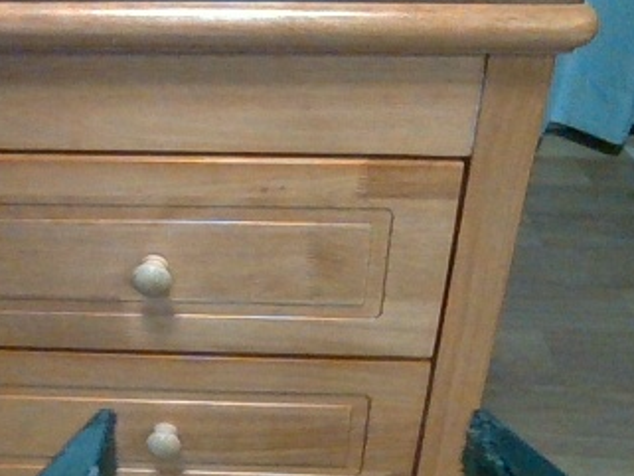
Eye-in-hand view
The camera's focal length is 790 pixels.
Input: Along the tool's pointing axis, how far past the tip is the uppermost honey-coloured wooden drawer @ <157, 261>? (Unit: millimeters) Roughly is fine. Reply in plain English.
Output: The fingertips would draw even with the uppermost honey-coloured wooden drawer @ <157, 261> after a forward move of 353mm.
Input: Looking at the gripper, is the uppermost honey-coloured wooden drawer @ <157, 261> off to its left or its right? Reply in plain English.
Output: With respect to the fingers, the uppermost honey-coloured wooden drawer @ <157, 261> is located on the left.
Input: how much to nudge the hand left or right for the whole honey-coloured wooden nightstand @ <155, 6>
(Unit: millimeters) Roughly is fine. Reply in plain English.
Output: Laterally, the whole honey-coloured wooden nightstand @ <155, 6> lies away from the gripper tips by 40mm left.
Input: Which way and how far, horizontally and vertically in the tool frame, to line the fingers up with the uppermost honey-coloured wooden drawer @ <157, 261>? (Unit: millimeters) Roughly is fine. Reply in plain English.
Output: In the gripper's own frame, pointing the fingers straight at the uppermost honey-coloured wooden drawer @ <157, 261> calls for a shift of 44mm left and 185mm down.
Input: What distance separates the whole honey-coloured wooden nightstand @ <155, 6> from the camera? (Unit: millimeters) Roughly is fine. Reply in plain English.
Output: The z-distance from the camera to the whole honey-coloured wooden nightstand @ <155, 6> is 420mm.
